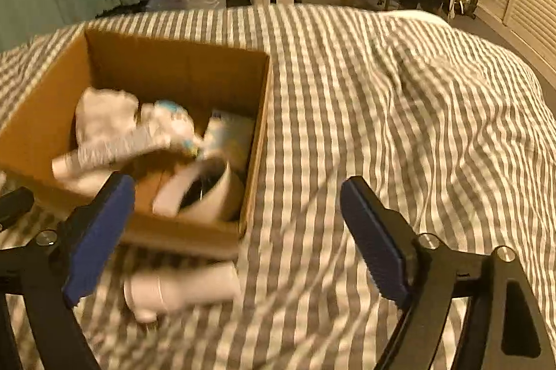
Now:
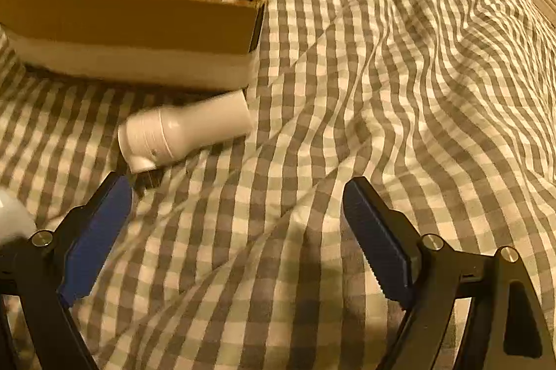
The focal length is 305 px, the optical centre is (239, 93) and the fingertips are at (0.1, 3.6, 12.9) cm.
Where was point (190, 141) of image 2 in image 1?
[185, 302]
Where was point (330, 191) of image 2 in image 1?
[289, 362]
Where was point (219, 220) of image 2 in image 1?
[204, 366]
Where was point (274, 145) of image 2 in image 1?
[253, 313]
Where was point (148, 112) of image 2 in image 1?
[149, 275]
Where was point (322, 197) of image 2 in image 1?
[281, 366]
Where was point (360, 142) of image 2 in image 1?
[329, 318]
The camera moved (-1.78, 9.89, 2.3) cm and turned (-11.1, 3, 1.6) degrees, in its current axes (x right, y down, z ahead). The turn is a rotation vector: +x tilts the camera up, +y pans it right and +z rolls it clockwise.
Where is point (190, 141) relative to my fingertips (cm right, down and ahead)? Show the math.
In image 1: (185, 302)
Lens distortion: too large to triangulate
Depth: about 21.1 cm
Right of the camera = (x - centre x) * depth / focal length = (190 - 239) * 21.1 / 305 = -3.4 cm
Down from the camera = (y - centre y) * depth / focal length = (141 - 93) * 21.1 / 305 = 3.3 cm
From the fingertips = (right, down, depth) - fingertips = (-3.4, 3.3, 21.1) - (0.1, 3.6, 12.9) = (-3.5, -0.3, 8.2) cm
Would closing now pinch that exact spot? no
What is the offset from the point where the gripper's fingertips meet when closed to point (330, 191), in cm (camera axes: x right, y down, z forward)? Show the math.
In image 1: (289, 362)
Lens distortion: too large to triangulate
Depth: about 14.9 cm
Right of the camera: about 4.8 cm
Down from the camera: about 5.2 cm
From the fingertips = (right, down, depth) - fingertips = (4.8, 5.2, 14.9) - (0.1, 3.6, 12.9) = (4.7, 1.6, 2.0) cm
Would closing now pinch that exact spot? no
